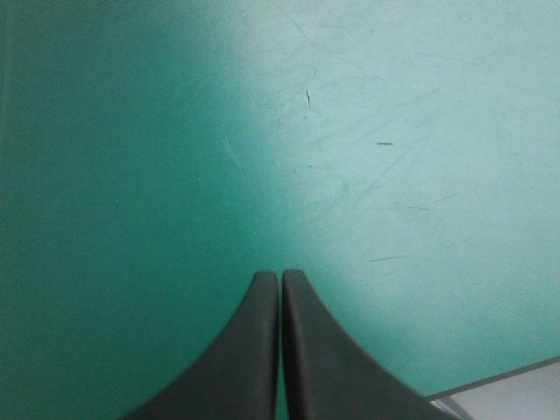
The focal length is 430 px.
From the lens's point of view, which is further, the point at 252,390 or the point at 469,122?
the point at 469,122

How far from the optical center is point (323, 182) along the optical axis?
0.720 feet

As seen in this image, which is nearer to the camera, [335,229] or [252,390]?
[252,390]

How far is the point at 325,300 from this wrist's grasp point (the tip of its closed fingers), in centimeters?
9.7

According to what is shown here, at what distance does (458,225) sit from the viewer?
0.696ft

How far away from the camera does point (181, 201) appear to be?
22.3 centimetres

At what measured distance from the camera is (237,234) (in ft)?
0.72

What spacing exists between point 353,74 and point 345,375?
0.18 m

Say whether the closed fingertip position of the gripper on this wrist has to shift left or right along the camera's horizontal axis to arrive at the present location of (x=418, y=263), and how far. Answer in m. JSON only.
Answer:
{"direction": "right", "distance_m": 0.067}

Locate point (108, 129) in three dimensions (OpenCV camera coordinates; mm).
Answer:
(-89, -31, 231)

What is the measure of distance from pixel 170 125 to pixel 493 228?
0.559 feet

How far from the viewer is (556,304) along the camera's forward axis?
0.20m

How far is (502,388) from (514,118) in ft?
0.42

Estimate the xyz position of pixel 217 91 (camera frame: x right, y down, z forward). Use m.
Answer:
(-0.031, -0.051, 0.230)

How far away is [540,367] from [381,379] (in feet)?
0.58

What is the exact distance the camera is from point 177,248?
0.22 meters

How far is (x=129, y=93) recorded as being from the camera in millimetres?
233

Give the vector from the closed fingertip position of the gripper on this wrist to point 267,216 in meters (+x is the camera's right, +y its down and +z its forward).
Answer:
(-0.006, -0.017, 0.099)

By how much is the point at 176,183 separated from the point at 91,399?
0.369ft

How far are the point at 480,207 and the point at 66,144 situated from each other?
21.4 centimetres

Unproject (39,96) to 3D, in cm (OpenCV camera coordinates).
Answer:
(-12.8, -4.9, 23.6)

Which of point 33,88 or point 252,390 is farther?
point 33,88

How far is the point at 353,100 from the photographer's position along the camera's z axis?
22.4cm

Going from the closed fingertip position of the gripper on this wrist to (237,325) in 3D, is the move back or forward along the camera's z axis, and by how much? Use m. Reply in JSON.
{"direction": "back", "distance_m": 0.033}

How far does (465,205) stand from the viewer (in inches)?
8.40
